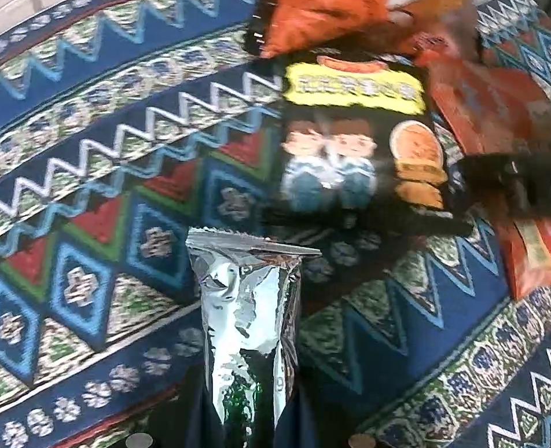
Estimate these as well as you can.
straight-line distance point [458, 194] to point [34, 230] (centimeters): 20.5
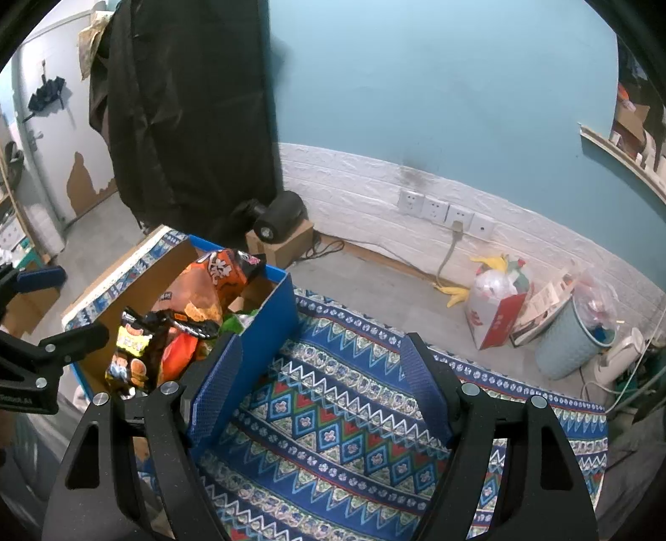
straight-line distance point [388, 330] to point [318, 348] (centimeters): 10.8
